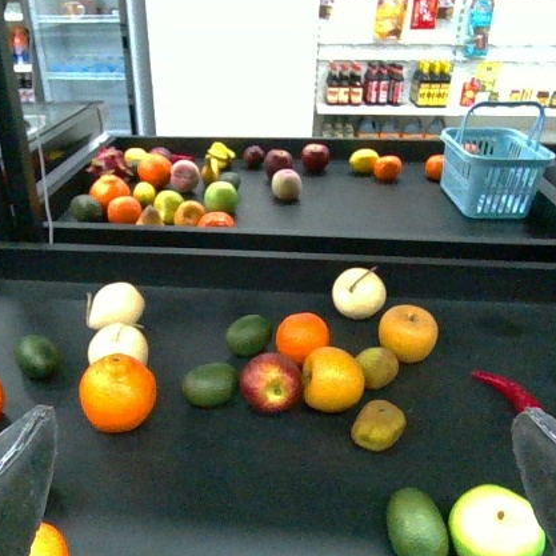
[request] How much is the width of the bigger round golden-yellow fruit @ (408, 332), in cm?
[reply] About 8.5cm
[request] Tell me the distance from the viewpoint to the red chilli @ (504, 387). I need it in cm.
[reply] About 73.0cm
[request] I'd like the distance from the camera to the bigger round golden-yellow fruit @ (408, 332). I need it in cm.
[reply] About 77.7cm
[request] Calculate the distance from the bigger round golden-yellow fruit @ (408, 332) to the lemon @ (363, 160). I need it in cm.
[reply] About 94.2cm
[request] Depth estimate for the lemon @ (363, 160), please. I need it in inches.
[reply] About 62.3in
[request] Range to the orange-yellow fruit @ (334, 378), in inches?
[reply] About 27.2in
